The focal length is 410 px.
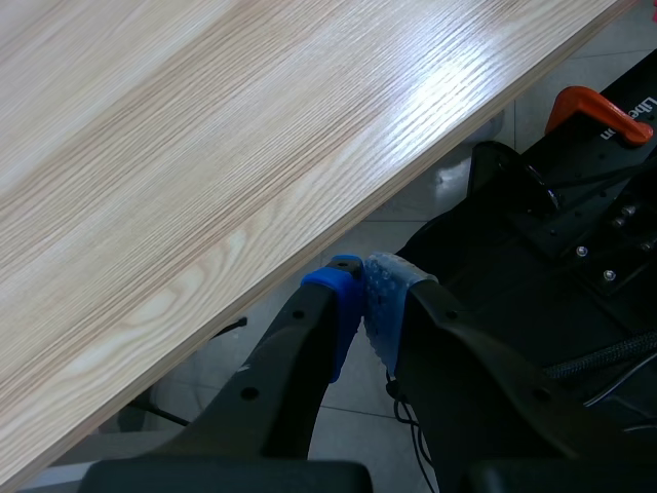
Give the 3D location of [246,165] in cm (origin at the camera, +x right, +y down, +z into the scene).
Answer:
(-5.2, -5.4, 24.5)

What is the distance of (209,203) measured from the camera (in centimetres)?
24.4

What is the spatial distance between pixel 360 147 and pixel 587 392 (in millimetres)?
283

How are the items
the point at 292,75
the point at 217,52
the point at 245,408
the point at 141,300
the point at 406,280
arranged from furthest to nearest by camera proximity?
the point at 217,52, the point at 292,75, the point at 141,300, the point at 406,280, the point at 245,408

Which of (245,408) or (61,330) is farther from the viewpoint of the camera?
(61,330)

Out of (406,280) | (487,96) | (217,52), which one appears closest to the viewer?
(406,280)

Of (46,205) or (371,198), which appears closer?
(371,198)

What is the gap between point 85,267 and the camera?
0.258 meters

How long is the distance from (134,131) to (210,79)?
0.219 ft

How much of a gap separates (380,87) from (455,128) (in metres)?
0.053

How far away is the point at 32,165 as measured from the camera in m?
0.312

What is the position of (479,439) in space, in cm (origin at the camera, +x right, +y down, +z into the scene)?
(2.7, 3.4, 7.3)

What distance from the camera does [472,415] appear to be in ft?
0.246

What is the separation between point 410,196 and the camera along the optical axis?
1.054 m

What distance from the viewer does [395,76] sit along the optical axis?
0.768 ft

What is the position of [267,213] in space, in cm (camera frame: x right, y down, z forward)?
(-3.7, -2.4, 22.9)

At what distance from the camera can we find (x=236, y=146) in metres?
0.253

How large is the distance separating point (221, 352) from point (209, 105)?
2.907 feet

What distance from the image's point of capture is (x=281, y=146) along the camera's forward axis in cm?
24.2

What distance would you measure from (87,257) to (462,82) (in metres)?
0.253

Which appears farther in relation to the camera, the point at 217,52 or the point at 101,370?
the point at 217,52

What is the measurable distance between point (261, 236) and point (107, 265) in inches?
4.22

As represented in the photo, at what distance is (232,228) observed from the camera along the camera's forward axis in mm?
233
